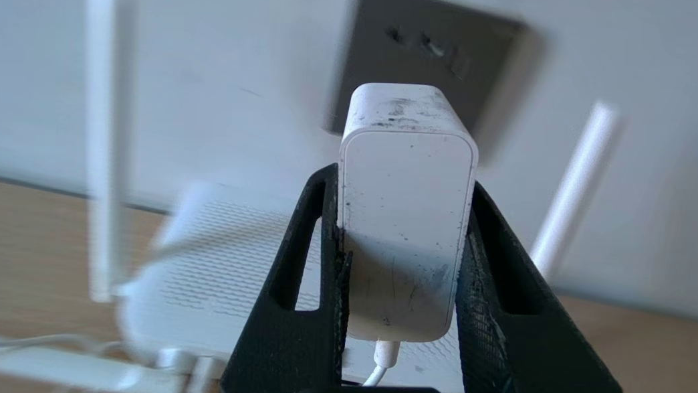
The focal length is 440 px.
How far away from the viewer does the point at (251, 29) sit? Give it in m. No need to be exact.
I'd say 0.24 m.

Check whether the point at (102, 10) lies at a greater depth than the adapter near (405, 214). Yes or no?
Yes

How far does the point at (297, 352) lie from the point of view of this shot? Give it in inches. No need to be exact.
Estimated at 3 in.

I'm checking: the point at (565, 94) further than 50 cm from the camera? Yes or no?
No

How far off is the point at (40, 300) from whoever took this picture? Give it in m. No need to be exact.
I'd say 0.28 m.

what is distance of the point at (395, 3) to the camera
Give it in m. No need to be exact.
Depth: 0.22 m.

